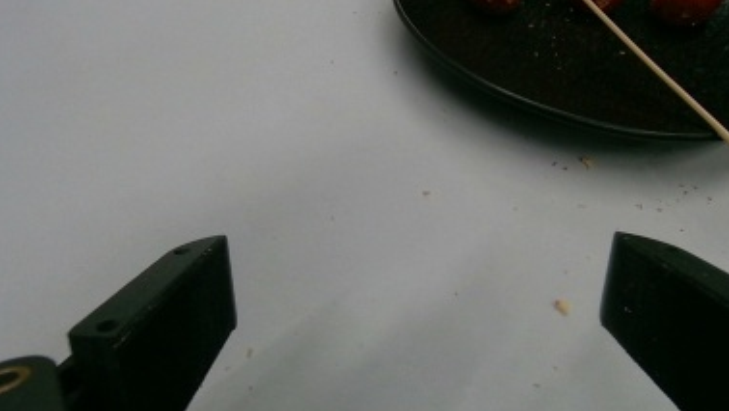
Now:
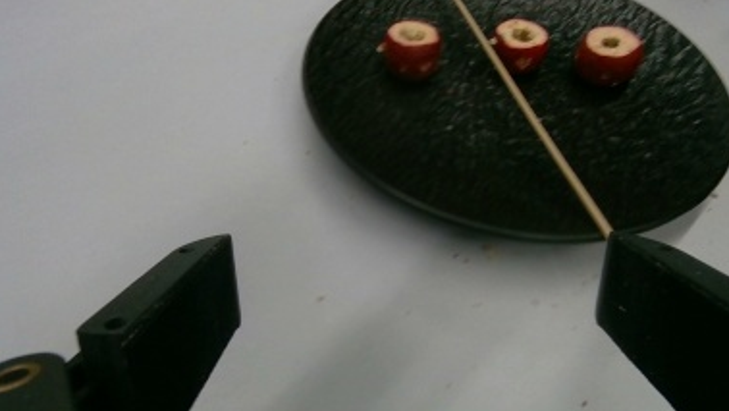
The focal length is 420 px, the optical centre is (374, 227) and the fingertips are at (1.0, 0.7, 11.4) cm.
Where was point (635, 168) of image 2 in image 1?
[727, 91]
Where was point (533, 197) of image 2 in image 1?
[632, 110]
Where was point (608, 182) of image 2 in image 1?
[703, 101]
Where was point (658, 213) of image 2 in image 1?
out of view
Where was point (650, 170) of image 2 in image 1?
out of view
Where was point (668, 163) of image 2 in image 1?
out of view
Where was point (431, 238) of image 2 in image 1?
[527, 147]
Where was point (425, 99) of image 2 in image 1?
[508, 30]
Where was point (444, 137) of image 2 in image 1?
[533, 62]
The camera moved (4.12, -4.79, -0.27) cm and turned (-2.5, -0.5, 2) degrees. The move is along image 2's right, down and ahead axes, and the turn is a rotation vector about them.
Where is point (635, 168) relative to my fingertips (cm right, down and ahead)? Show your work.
Match in image 1: (727, 91)
Lens distortion: small
With the camera's turn undone = (727, 91) rotated by (2.5, 0.5, -2) degrees = (734, 57)
Disparity in y = 57 − 168 = -111 px
Pixels from centre = 57 − 227 = -170 px
Depth = (focal length × move down − pixels from centre × move ahead) / disparity = (420 × (-4.79) − (-170) × (-0.27)) / (-111) = (-2011.8 − 45.9) / (-111) = -2057.7 / (-111) = 18.5 cm
Right of the camera = (x − centre x) × depth / focal length = (635 − 374) × 18.5 / 420 = 11.5 cm
Down from the camera = (y − centre y) × depth / focal length = (168 − 227) × 18.5 / 420 = -2.6 cm
Offset = (right, down, depth) − fingertips = (11.5, -2.6, 18.5) − (1.0, 0.7, 11.4) = (10.5, -3.3, 7.1) cm
Between the fingers? no
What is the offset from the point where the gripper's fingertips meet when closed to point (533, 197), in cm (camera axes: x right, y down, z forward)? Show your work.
Match in image 1: (632, 110)
Lens distortion: small
With the camera's turn undone = (632, 110) rotated by (2.5, 0.5, -2) degrees = (636, 80)
Disparity in y = 80 − 197 = -117 px
Pixels from centre = 80 − 227 = -147 px
Depth = (focal length × move down − pixels from centre × move ahead) / disparity = (420 × (-4.79) − (-147) × (-0.27)) / (-117) = (-2011.8 − 39.69) / (-117) = -2051.49 / (-117) = 17.5 cm
Right of the camera = (x − centre x) × depth / focal length = (533 − 374) × 17.5 / 420 = 6.6 cm
Down from the camera = (y − centre y) × depth / focal length = (197 − 227) × 17.5 / 420 = -1.2 cm
Offset = (right, down, depth) − fingertips = (6.6, -1.2, 17.5) − (1.0, 0.7, 11.4) = (5.6, -1.9, 6.1) cm
Between the fingers? no
